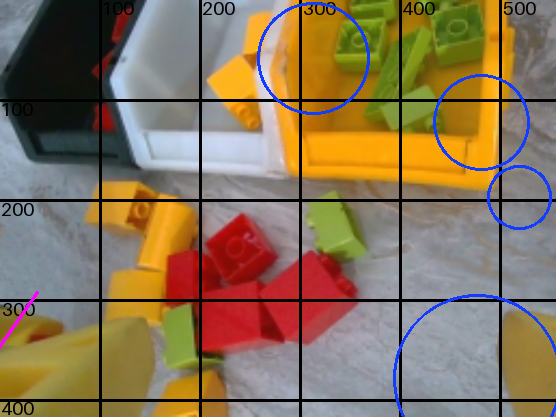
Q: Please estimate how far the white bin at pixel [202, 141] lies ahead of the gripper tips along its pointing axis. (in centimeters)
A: About 19.9 cm along the axis.
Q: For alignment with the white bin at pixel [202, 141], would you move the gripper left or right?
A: Left.
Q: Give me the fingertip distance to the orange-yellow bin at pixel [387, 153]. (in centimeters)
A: 16.0 cm, roughly.
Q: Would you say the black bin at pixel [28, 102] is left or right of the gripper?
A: Hmm, left.
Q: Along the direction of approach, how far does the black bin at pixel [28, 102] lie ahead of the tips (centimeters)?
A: 27.1 cm.
